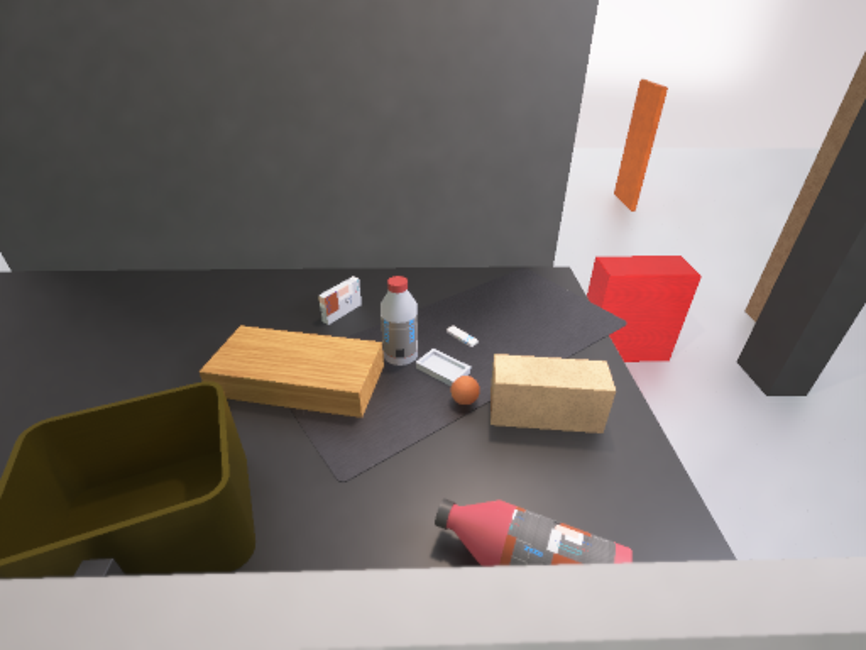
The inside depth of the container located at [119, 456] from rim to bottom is 12 cm.
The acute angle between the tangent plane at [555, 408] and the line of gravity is 0 degrees.
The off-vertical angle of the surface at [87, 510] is 90 degrees.
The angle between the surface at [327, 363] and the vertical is 90 degrees.
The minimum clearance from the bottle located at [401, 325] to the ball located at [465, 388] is 10 cm.
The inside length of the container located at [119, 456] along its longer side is 19 cm.
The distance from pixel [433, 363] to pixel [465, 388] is 11 cm.
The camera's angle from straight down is 55 degrees.
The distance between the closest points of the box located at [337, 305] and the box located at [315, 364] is 10 cm.
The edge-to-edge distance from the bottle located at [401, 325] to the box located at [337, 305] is 14 cm.
